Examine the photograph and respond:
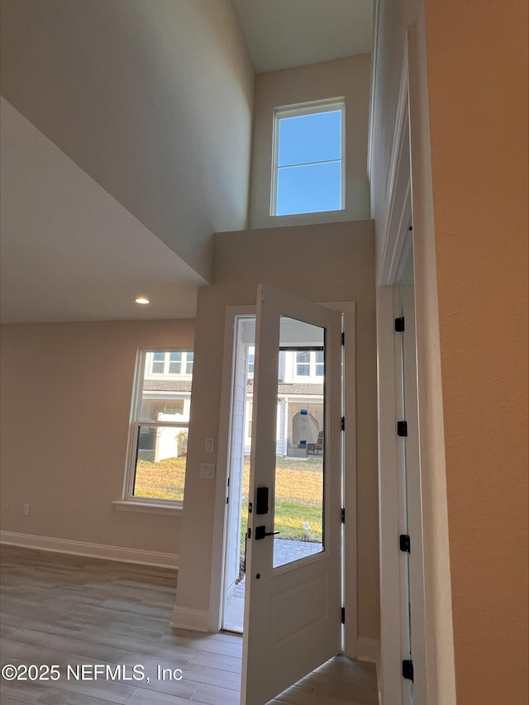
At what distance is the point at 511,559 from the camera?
55cm

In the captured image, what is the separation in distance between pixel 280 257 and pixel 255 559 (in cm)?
211

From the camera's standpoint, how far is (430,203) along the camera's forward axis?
2.29 ft

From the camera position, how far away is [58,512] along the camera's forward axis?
164 inches

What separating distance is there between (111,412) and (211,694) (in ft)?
9.46

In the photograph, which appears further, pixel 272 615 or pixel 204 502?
pixel 204 502

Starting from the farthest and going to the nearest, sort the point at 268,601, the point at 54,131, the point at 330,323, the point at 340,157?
the point at 340,157 → the point at 330,323 → the point at 268,601 → the point at 54,131

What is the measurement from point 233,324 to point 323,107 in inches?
115

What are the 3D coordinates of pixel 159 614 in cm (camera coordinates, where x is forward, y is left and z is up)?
(281, 79, -196)

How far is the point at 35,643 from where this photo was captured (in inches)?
94.7

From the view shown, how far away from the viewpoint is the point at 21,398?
4.54 m

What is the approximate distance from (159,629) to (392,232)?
2.92 meters

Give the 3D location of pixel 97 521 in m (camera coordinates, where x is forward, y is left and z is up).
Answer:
(4.02, 1.79, -1.82)

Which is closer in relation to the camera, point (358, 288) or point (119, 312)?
point (358, 288)

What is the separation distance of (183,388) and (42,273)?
1813 millimetres

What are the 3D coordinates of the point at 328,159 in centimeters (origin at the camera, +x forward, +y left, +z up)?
(401, -68, 207)

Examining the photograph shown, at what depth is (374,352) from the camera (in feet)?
8.66

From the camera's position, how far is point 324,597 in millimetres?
2305

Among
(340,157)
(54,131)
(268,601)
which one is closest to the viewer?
(54,131)

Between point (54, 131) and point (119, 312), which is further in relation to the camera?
point (119, 312)

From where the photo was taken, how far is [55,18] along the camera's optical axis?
154 centimetres

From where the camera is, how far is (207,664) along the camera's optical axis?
2.25 metres

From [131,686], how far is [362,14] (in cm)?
564
